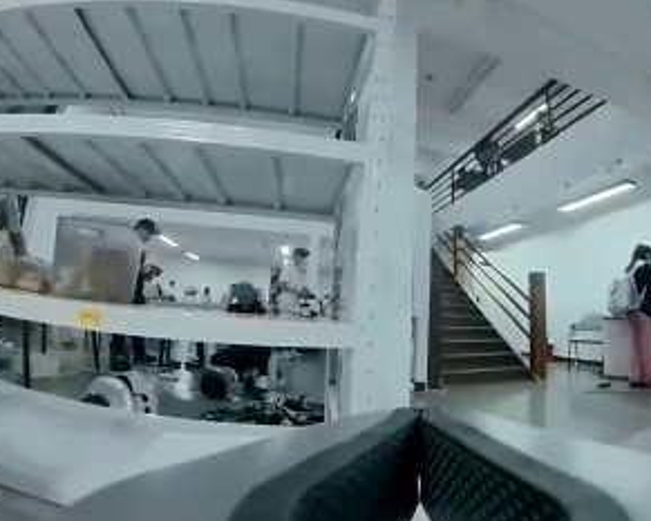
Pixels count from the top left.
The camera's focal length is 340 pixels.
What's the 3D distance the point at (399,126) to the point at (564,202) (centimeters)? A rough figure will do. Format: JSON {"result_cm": 385}
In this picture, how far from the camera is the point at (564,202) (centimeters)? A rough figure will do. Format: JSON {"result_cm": 376}
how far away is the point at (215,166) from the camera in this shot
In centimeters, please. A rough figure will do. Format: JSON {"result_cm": 97}
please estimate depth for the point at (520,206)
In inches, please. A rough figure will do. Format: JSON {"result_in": 164}
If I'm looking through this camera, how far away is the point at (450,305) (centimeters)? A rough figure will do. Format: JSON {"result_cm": 398}
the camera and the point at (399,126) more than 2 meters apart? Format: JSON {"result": false}
